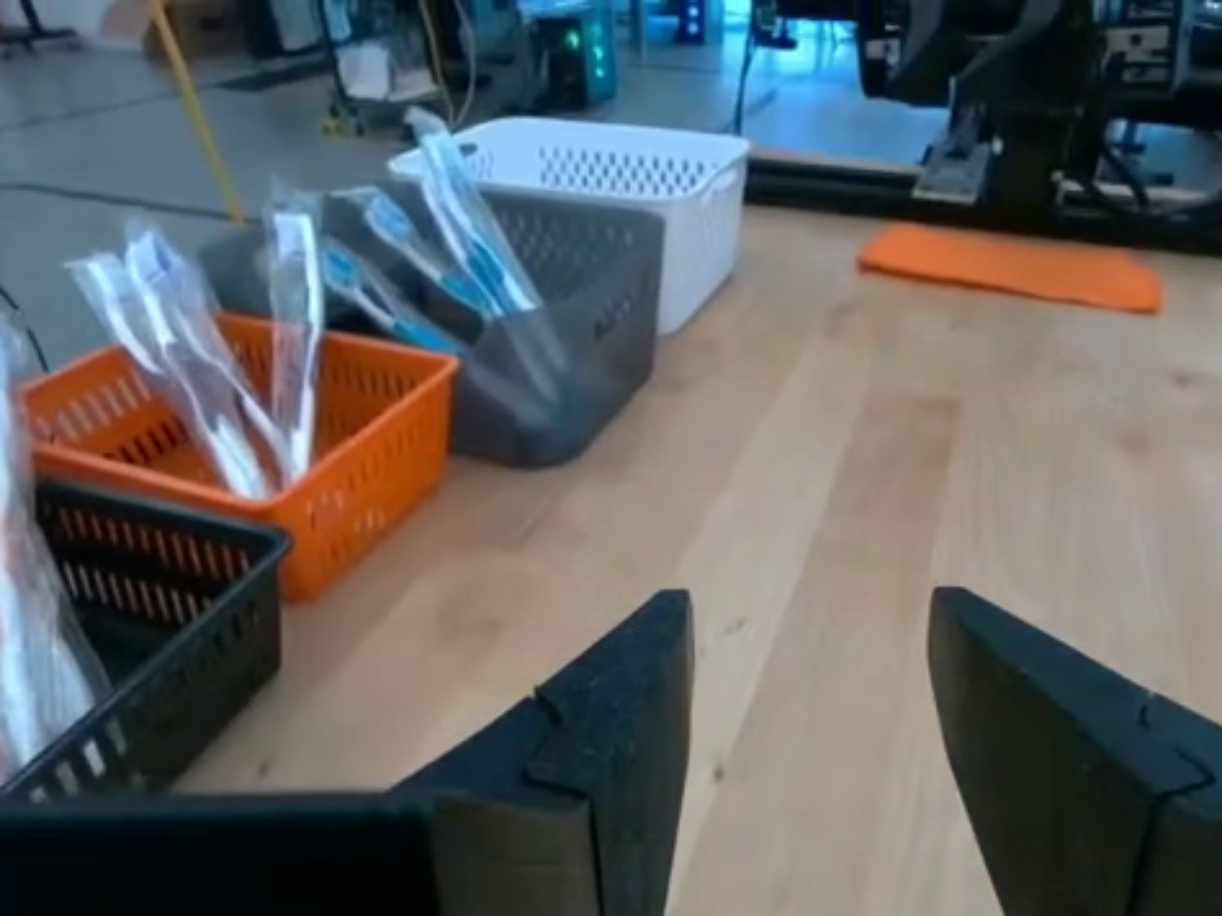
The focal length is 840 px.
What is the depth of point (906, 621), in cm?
30.6
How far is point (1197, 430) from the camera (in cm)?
41.5
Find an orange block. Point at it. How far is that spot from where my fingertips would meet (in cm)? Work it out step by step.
Where the fingertips would meet: pixel (804, 617), depth ~ 11.0 cm
Orange block: pixel (1099, 279), depth ~ 57.3 cm
Forward = object depth - fingertip depth = 57.3 - 11.0 = 46.3 cm
Right of the fingertips ~ 24.7 cm
Down from the fingertips ~ -15.2 cm
Distance = sqrt(forward**2 + right**2 + down**2) = sqrt(46.3**2 + 24.7**2 + (-15.2)**2) = 54.6 cm
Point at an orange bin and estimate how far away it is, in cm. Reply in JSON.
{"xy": [111, 438], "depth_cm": 35.8}
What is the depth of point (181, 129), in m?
4.33
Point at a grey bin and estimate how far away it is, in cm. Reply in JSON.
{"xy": [556, 361], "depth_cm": 35.5}
